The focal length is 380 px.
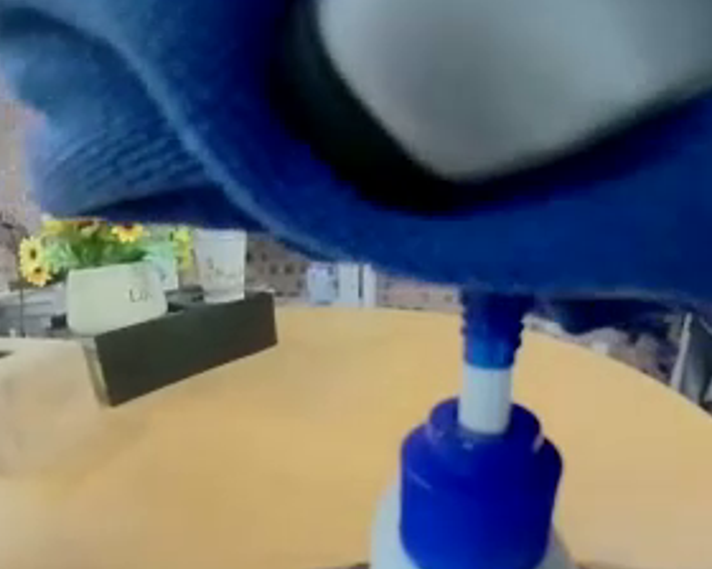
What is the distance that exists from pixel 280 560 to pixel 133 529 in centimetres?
10.4

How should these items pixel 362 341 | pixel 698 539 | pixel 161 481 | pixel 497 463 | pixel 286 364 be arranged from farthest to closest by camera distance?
pixel 362 341 > pixel 286 364 > pixel 161 481 > pixel 698 539 > pixel 497 463

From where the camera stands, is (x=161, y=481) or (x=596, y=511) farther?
(x=161, y=481)

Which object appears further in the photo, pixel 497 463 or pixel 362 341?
pixel 362 341

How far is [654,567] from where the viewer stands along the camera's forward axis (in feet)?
0.43

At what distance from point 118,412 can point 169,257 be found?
20.4 centimetres

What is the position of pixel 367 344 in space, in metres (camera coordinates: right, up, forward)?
(0.015, -0.087, 0.565)

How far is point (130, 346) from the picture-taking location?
40.0cm

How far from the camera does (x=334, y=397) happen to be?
1.269ft

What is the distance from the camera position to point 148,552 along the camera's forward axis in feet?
0.60

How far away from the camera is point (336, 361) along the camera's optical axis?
0.49 m

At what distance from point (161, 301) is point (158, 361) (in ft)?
0.35

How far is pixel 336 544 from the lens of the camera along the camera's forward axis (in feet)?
0.61

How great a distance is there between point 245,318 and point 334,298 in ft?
2.53

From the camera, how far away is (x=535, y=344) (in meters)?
0.55

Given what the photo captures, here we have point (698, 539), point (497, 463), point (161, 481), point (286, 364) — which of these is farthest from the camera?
point (286, 364)

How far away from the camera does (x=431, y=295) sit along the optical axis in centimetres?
166.6

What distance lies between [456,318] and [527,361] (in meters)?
0.26

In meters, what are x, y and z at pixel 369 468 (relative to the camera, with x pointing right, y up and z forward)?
(0.006, -0.132, 0.259)

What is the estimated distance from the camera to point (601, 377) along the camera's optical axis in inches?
16.06

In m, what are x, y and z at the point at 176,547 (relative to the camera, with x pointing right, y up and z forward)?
(-0.113, -0.144, 0.189)

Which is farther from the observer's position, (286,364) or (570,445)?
(286,364)

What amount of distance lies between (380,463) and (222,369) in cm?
28.8
